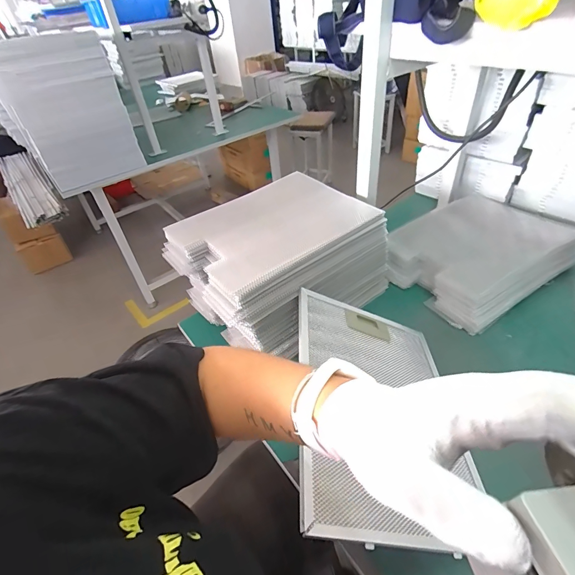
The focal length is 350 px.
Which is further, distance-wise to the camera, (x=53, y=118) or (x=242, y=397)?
(x=53, y=118)

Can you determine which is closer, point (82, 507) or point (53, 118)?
point (82, 507)

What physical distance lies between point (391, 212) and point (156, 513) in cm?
94.9

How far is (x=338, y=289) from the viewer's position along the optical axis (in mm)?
654

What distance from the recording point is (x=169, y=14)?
129.6cm

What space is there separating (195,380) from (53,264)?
7.759ft

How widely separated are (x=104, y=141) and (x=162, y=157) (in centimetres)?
23.3

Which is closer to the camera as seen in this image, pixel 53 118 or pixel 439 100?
pixel 439 100

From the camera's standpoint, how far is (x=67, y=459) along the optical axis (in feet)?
0.727

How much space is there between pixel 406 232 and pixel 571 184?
1.178 feet

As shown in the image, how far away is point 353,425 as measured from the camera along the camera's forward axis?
220 millimetres

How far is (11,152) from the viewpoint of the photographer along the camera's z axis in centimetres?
215.2

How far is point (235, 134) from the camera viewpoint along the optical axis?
5.439 feet

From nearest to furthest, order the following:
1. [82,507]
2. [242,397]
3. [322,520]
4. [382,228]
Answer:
[82,507], [242,397], [322,520], [382,228]

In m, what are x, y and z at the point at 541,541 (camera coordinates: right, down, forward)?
(0.085, 0.085, 0.115)

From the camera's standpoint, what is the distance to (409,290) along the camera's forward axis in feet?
2.411

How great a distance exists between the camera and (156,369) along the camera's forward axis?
1.076ft

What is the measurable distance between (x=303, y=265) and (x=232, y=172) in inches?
97.01

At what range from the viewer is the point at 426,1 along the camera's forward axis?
19.08 inches

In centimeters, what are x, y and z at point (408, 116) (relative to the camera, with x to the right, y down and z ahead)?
(89.4, -126.4, 255.9)

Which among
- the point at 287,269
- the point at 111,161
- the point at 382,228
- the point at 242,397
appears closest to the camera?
the point at 242,397

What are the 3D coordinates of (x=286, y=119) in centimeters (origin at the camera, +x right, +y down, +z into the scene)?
(-0.4, -85.0, 175.0)

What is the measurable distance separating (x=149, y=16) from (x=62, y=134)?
1.825ft
